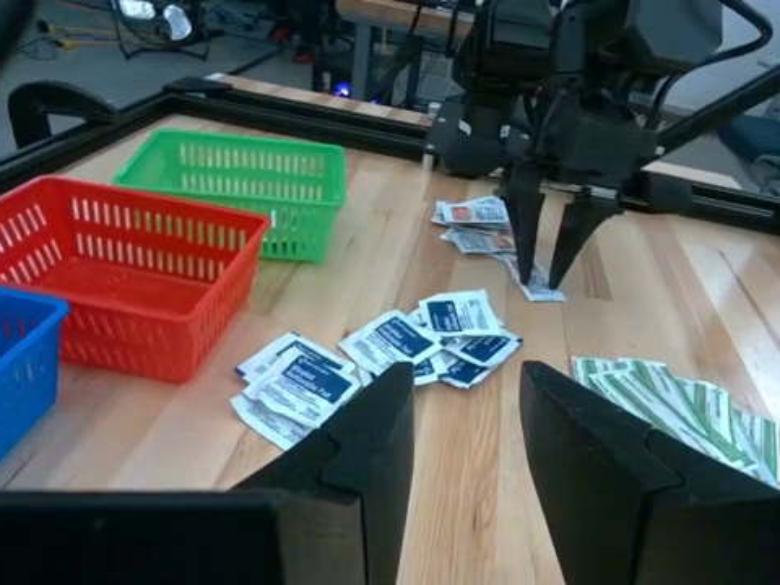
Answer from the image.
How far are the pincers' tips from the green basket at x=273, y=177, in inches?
15.5 inches
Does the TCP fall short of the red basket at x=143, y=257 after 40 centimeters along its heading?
No
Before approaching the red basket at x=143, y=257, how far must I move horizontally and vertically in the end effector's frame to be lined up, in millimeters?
200 millimeters to the left and 40 millimeters down
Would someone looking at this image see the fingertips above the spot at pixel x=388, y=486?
Yes
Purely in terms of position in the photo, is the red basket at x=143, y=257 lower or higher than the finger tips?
Higher
